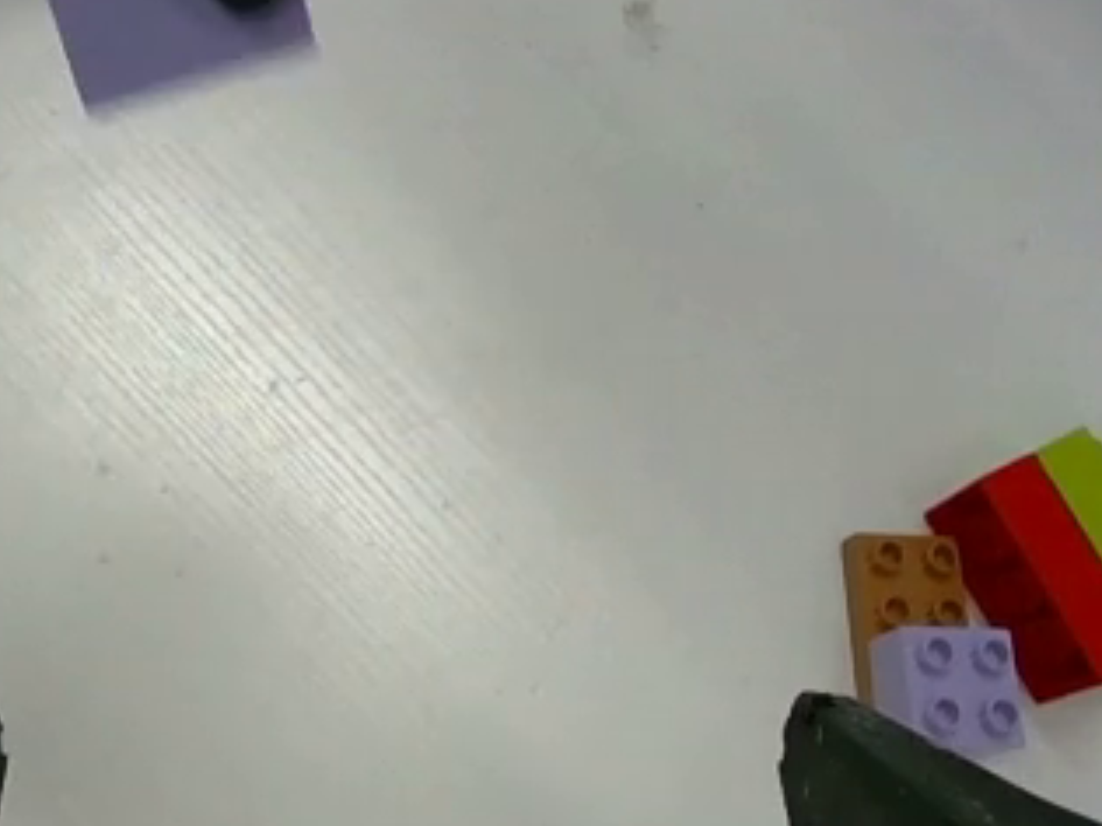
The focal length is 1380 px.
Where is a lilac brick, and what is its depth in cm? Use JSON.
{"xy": [942, 684], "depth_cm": 35.4}
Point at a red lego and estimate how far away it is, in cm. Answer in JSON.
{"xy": [1037, 579], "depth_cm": 36.7}
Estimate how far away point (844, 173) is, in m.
0.434
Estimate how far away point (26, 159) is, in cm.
39.5
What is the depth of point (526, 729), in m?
0.364
